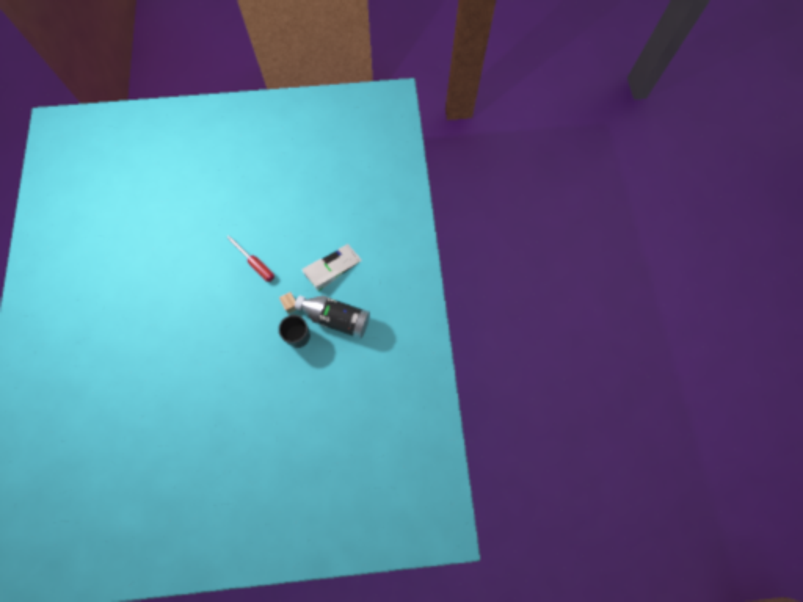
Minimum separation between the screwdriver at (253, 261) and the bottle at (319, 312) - 8.6 centimetres
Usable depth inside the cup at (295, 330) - 5.6 centimetres
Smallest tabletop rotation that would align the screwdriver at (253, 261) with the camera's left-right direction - 44 degrees
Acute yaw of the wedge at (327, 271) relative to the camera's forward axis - 50 degrees
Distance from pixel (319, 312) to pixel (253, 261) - 21.4 centimetres
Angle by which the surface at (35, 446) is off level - 0 degrees
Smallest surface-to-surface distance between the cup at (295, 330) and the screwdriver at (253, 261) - 11.7 centimetres
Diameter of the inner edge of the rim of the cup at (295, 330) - 5.6 centimetres
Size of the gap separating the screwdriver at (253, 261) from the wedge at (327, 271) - 6.6 centimetres
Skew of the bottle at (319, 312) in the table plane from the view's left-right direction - 19 degrees
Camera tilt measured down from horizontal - 71 degrees
